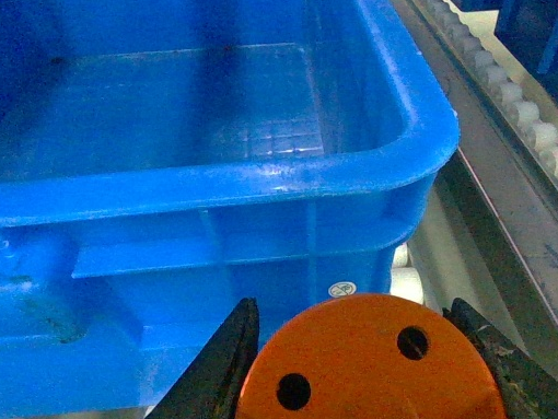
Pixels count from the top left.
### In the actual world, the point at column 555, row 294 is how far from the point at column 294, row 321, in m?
Somewhere around 0.237 metres.

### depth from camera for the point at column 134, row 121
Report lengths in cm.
Close to 42.9 centimetres.

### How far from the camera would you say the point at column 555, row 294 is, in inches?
Depth: 9.7 inches.

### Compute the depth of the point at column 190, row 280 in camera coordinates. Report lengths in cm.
13.7 centimetres, roughly.

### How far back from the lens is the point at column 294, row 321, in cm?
7.6 centimetres.

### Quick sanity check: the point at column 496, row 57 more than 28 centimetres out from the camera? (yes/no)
yes

